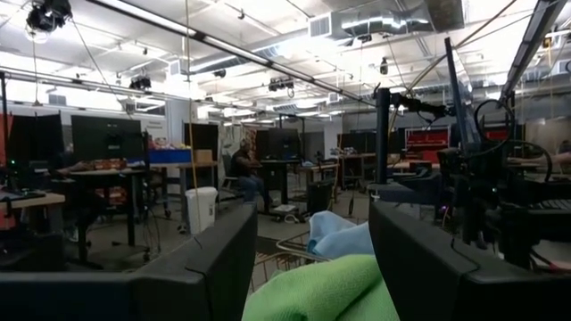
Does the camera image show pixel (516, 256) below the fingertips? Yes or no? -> Yes
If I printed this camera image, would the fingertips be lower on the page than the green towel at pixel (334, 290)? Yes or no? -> No
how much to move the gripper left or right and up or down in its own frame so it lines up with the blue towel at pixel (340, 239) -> Right 8.2 centimeters; down 24.8 centimeters
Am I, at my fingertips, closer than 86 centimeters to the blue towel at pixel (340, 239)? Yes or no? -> Yes
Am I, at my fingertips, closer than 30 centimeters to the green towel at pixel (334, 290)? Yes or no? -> Yes
